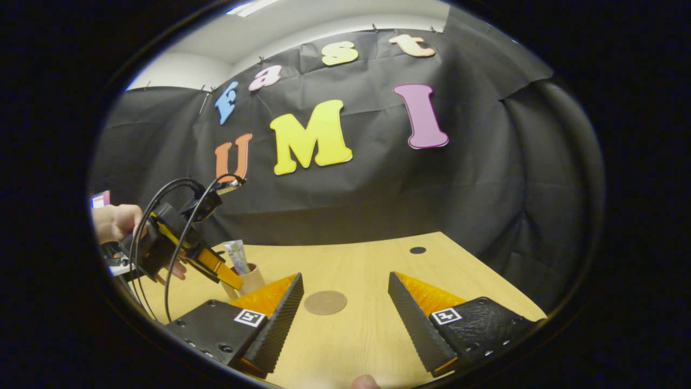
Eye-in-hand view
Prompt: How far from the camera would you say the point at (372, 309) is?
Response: 27.4cm

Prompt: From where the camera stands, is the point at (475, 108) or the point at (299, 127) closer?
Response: The point at (475, 108)

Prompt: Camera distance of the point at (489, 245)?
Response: 48.4cm

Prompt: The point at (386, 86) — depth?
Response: 57.4cm

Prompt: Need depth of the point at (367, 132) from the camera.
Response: 60.9cm

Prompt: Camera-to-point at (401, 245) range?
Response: 57.6cm

